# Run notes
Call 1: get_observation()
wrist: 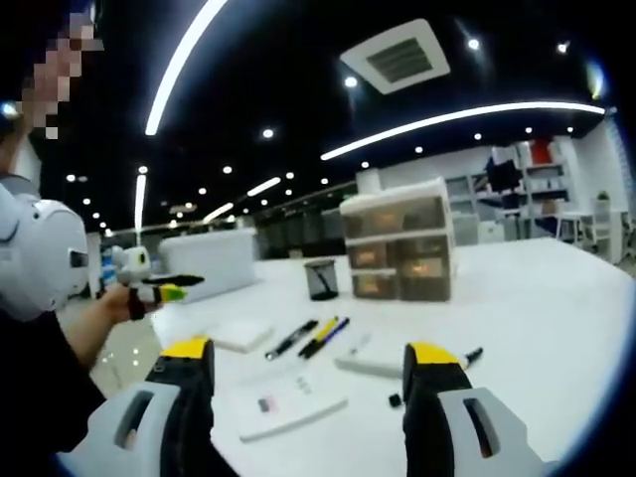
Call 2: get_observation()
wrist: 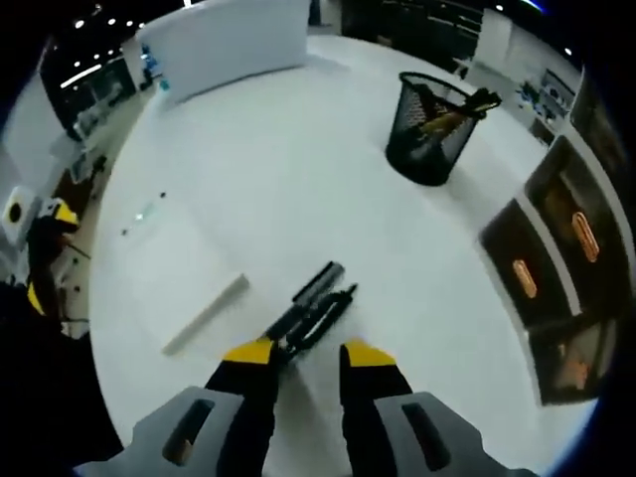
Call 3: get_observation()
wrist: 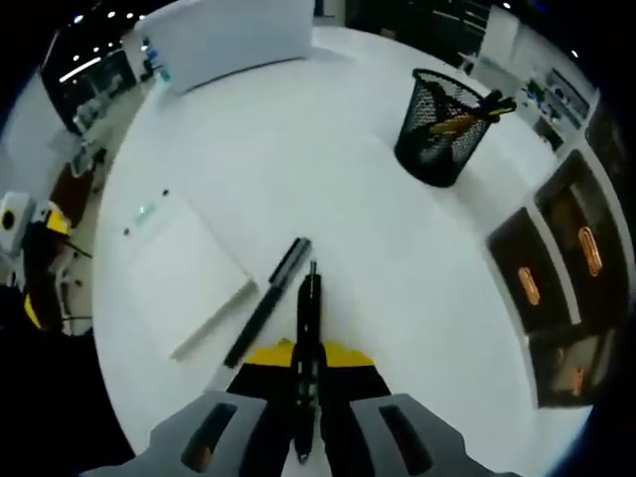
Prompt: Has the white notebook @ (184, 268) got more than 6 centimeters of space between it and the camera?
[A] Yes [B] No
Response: A

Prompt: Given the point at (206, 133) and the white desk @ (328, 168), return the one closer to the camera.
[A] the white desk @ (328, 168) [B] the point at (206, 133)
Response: A

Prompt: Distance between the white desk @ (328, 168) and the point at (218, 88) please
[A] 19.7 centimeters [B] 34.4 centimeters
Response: B

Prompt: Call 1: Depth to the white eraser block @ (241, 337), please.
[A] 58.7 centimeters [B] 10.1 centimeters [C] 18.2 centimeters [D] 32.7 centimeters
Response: D

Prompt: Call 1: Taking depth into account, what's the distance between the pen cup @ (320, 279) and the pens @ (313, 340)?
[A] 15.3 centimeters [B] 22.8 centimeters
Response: B

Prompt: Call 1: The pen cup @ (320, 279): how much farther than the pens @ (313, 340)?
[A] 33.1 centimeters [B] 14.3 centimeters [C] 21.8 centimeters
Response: C

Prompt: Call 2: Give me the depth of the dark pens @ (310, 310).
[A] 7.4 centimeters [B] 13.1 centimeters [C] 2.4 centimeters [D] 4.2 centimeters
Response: B

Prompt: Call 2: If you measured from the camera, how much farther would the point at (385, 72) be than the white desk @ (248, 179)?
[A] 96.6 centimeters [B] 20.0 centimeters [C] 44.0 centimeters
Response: B

